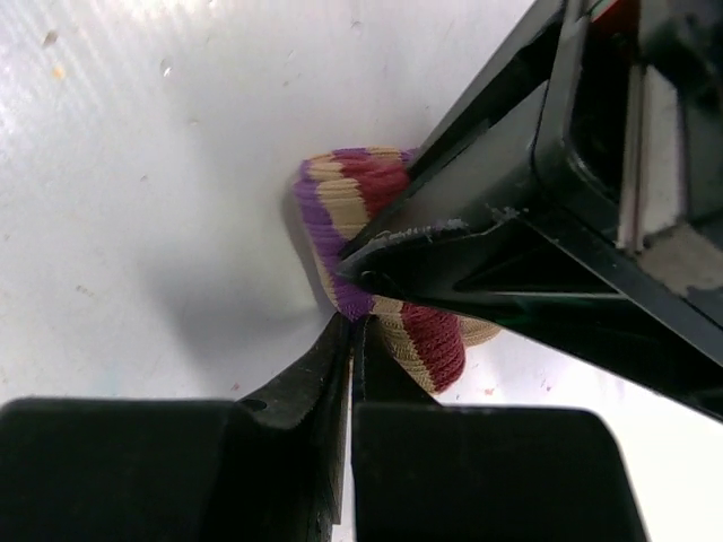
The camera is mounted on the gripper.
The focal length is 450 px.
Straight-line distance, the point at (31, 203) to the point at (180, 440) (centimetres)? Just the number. 10.8
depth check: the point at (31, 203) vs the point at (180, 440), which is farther point at (31, 203)
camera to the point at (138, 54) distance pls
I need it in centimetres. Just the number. 10.9
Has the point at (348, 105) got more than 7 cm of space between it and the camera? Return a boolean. True
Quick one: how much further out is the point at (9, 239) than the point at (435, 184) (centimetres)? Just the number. 2.1
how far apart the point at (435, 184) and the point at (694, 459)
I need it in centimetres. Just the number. 38.2
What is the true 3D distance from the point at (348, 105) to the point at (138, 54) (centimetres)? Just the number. 5.8
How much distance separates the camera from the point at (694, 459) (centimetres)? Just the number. 33.9
